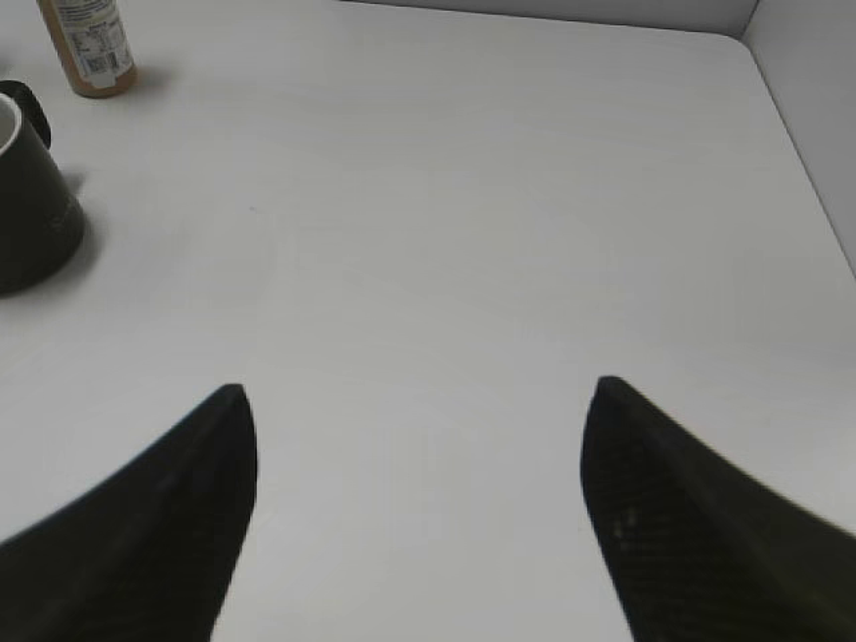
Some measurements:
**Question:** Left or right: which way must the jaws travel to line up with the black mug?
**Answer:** Left, as far as I can tell.

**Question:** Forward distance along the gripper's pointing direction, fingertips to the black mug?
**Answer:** It's 26.5 cm.

